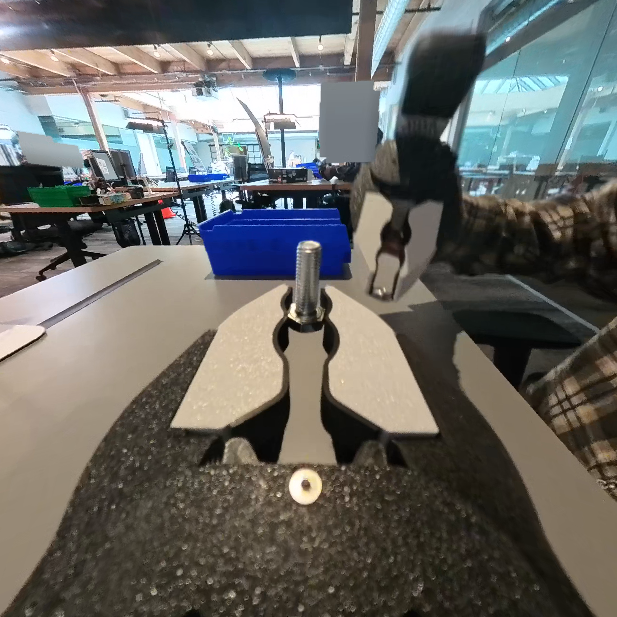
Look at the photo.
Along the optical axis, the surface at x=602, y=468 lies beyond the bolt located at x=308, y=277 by 122 mm.
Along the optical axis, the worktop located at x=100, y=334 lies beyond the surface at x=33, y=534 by 195 mm.
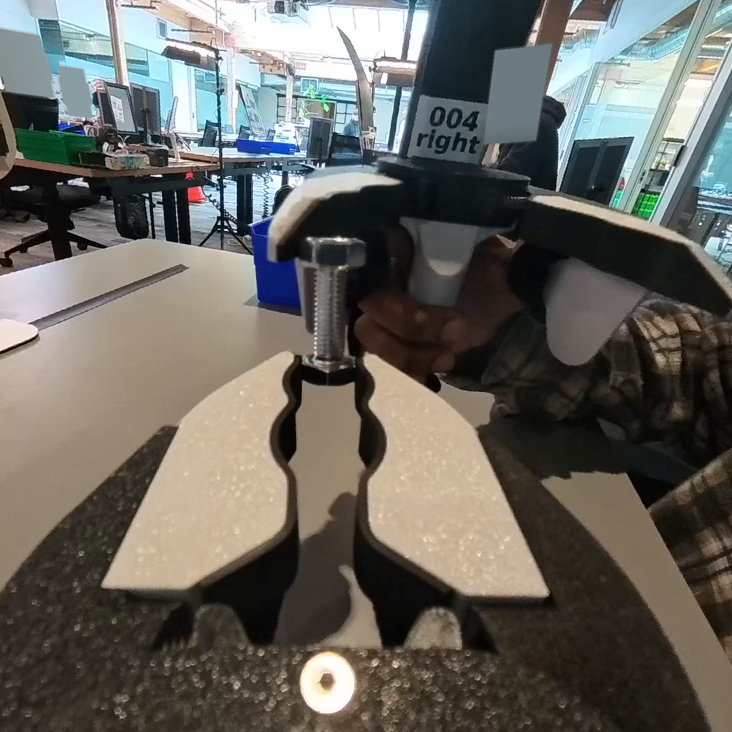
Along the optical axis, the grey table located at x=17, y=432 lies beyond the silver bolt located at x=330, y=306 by 170 mm.
